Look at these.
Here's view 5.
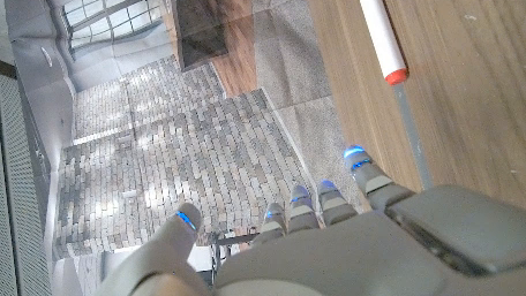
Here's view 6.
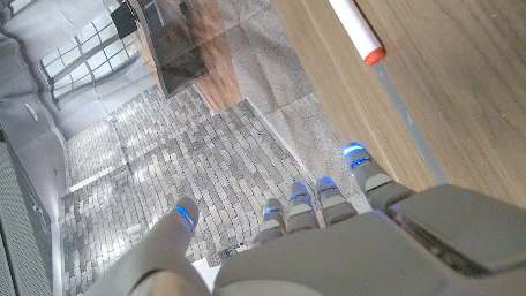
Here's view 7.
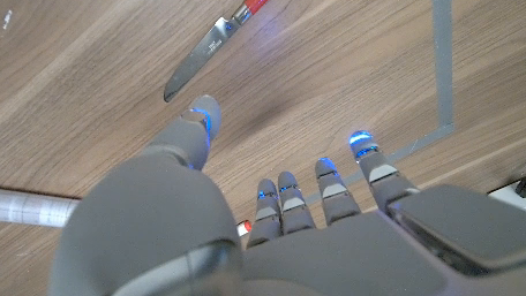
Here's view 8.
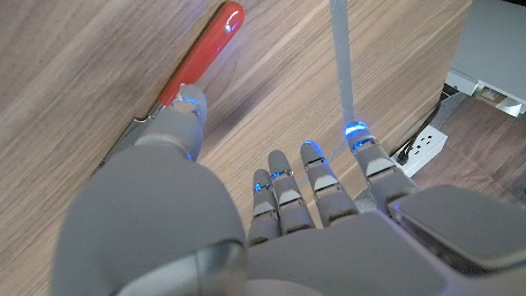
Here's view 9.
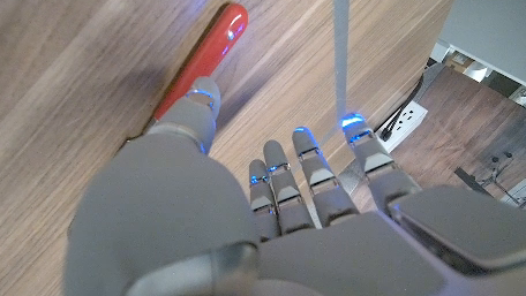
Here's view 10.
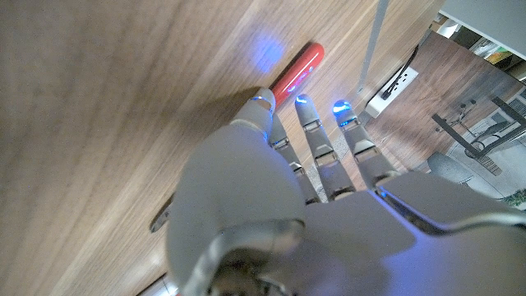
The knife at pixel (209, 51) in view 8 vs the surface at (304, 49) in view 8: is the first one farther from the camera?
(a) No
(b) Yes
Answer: (a)
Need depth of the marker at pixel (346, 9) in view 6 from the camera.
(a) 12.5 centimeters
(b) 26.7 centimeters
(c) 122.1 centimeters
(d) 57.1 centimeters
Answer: (b)
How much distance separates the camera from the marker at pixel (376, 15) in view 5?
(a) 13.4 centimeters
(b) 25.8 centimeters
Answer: (b)
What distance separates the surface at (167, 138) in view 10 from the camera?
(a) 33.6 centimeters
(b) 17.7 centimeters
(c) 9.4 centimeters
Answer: (c)
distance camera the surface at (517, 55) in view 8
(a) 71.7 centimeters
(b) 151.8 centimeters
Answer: (b)
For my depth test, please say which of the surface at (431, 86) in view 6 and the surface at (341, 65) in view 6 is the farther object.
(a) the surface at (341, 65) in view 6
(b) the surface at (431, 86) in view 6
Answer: (a)
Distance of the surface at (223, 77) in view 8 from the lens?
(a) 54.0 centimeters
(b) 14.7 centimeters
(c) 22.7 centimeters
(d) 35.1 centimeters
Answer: (c)
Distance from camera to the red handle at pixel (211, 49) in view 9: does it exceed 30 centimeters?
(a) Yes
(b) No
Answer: (b)
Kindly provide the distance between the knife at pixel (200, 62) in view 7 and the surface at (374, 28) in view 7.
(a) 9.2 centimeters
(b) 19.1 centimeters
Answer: (b)
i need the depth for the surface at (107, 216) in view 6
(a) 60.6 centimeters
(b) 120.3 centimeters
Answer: (a)
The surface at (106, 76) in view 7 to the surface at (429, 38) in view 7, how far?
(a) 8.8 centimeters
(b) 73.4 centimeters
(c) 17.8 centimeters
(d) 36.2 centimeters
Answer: (d)
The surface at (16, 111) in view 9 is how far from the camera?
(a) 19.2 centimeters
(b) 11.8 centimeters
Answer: (b)
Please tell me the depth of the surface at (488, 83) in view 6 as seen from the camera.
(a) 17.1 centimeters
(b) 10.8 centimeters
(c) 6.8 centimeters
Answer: (a)
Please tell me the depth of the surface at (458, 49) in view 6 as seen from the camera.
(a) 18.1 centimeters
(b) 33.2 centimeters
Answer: (a)
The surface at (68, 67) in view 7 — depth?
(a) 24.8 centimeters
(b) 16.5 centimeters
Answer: (a)
